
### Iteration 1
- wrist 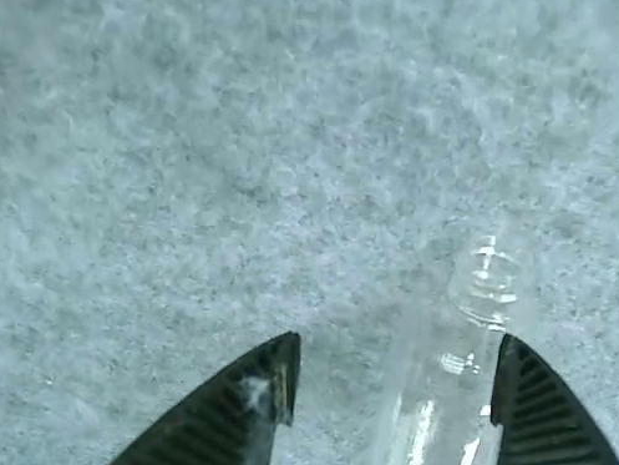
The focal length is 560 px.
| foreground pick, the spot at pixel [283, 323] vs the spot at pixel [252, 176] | The spot at pixel [252, 176]. |
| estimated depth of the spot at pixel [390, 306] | 6.4 inches. |

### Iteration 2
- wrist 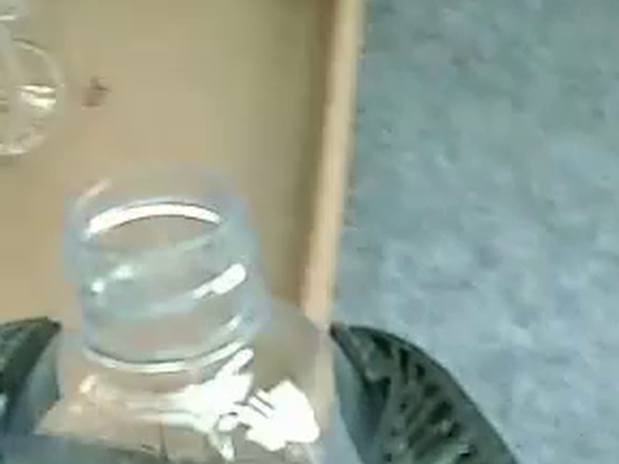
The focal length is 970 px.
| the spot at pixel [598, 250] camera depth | 10.9 inches. |
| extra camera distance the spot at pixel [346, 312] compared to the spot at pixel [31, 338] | 5.9 inches. |
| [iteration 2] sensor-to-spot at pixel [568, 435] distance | 10.3 inches. |
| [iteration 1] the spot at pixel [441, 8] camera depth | 4.7 inches. |
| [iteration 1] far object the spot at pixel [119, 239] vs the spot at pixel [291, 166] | The spot at pixel [119, 239]. |
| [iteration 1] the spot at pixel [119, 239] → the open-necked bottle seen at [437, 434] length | 4.7 inches. |
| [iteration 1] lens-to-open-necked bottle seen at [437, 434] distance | 7.3 inches. |
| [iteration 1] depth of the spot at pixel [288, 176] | 5.7 inches. |
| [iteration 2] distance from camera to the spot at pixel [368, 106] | 11.3 inches. |
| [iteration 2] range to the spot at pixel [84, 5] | 11.3 inches. |
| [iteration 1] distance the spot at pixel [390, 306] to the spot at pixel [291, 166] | 2.0 inches. |
